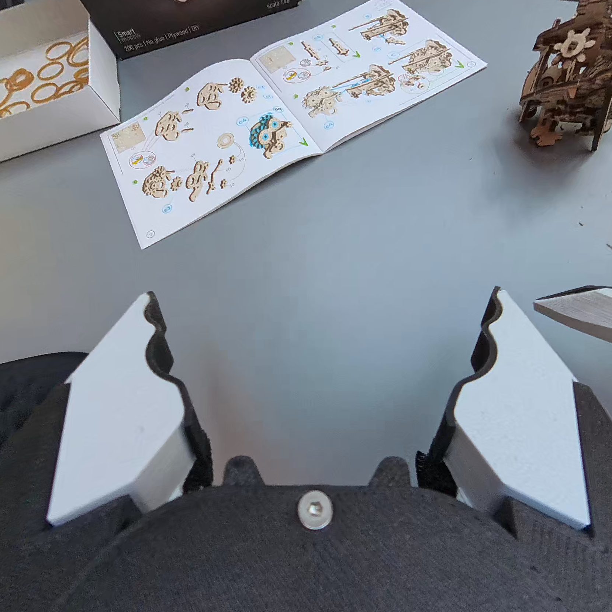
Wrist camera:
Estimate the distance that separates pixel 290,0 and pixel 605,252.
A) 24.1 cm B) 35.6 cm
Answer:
B)
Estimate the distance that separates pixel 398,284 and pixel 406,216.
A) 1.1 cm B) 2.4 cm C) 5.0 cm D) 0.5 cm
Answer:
C)
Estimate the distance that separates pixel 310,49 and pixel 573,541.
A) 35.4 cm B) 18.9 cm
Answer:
A)
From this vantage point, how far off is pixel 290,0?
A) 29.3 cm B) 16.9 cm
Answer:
A)
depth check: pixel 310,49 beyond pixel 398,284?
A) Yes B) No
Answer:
A)
